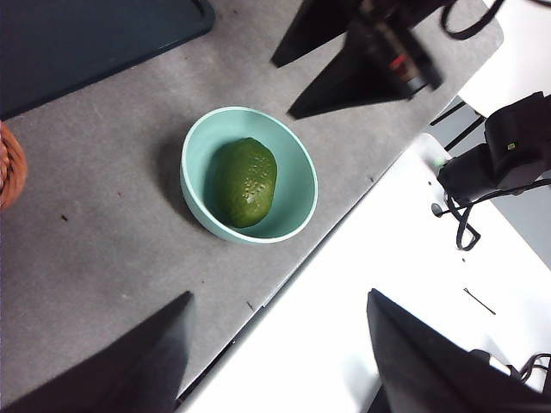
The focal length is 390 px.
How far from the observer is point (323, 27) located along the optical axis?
26.8cm

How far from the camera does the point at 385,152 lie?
49.1 centimetres

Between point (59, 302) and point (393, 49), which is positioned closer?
point (393, 49)

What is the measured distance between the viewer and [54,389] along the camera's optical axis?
2.85 inches

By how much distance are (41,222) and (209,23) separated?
26.5cm

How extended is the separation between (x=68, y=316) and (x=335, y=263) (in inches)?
9.33

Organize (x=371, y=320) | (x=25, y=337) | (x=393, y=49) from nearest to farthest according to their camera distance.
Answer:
(x=371, y=320) → (x=393, y=49) → (x=25, y=337)

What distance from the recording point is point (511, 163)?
0.412 m

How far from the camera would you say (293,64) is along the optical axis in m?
0.466

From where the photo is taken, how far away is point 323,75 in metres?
0.255

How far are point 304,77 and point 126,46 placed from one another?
201 mm

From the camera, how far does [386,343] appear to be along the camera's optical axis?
4.00 inches

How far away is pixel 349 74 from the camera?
0.247 metres

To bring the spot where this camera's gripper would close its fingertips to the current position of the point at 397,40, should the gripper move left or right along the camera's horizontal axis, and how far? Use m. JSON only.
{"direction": "right", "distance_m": 0.066}

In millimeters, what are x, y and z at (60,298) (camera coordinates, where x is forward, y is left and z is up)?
(267, 150, -62)

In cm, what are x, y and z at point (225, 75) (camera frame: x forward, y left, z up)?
(40.9, 5.9, 13.8)

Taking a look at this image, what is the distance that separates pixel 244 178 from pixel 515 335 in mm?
411

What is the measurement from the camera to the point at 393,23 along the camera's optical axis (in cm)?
22.9

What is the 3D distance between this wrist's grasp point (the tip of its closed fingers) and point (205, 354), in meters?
0.204

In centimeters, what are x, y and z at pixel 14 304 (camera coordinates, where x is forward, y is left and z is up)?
(25.3, 17.3, -6.3)

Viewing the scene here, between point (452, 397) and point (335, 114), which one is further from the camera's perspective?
point (335, 114)

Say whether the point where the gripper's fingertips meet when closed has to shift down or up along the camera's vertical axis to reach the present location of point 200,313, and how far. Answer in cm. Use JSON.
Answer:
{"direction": "down", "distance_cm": 5.5}

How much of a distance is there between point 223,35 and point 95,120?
17.9cm

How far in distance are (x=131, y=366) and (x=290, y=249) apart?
29.5 cm

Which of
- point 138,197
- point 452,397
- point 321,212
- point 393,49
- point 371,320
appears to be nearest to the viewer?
point 452,397

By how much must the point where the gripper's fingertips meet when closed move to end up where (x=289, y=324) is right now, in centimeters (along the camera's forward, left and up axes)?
(22.2, -0.6, -7.4)

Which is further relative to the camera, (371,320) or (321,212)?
(321,212)
